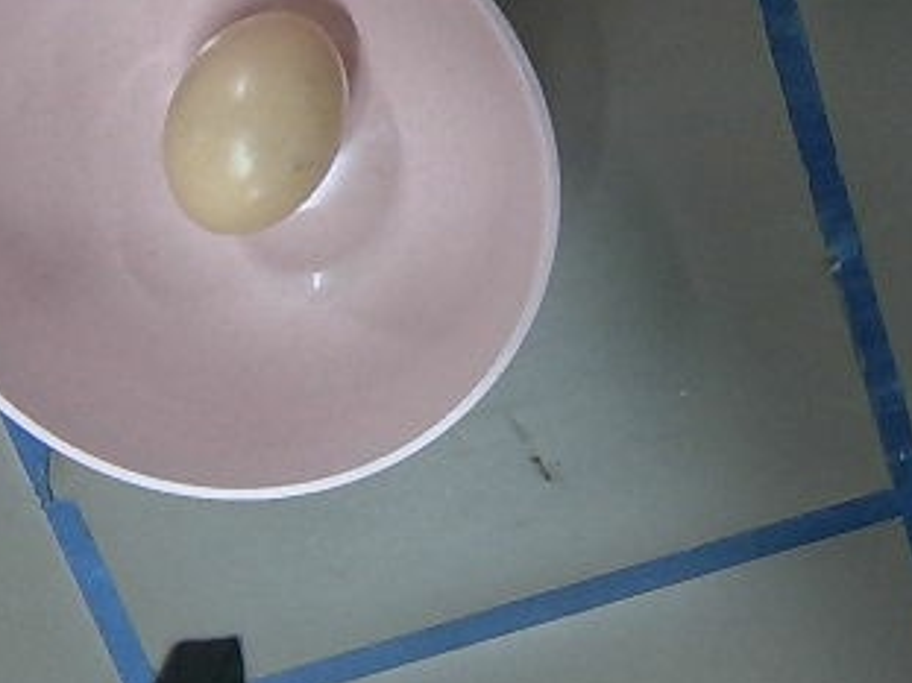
I'd like to know the width of the egg. Reply in plain English.
Answer: The egg is approximately 4 centimetres in width.
how far is the egg at [259, 104] from the pink bowl at [277, 362] in real life
Reply in plain English.
Answer: The segment joining the pink bowl at [277, 362] and the egg at [259, 104] has a length of 7 centimetres.
What depth would a depth sensor at the camera report for the pink bowl? Reply in plain English.
Answer: The camera depth at the pink bowl is 36 centimetres.
